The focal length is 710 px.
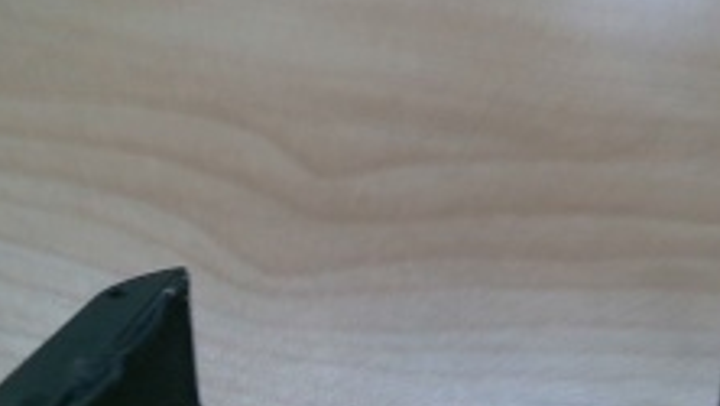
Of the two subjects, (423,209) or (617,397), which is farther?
(423,209)

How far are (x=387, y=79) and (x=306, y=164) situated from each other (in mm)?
29

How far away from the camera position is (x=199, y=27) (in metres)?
0.19

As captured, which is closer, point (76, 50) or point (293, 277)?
point (293, 277)

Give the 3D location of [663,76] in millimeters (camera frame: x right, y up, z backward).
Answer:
(68, 28, -157)

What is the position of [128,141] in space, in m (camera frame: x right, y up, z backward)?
(-0.053, 0.014, -0.168)

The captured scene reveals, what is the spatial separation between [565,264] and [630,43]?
6.1 cm

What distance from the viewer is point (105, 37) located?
19.0 cm

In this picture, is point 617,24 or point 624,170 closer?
point 624,170

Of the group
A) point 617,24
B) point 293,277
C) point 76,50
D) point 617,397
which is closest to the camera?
point 617,397

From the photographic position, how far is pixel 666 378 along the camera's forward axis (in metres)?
0.12

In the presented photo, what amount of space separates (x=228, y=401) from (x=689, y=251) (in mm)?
92

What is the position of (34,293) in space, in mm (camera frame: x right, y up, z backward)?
(-67, -19, -148)

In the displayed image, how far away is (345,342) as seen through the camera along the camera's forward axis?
0.13m

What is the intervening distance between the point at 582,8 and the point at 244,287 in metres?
0.10

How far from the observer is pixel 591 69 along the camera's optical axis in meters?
0.16

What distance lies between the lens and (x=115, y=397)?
72 millimetres

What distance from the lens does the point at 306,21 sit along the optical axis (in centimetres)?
18.3

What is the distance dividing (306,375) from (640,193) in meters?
0.08

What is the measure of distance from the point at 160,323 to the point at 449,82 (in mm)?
100

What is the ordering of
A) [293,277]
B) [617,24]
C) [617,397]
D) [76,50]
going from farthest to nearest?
[76,50], [617,24], [293,277], [617,397]

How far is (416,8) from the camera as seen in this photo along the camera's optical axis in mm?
180

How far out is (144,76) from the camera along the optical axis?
0.18 m
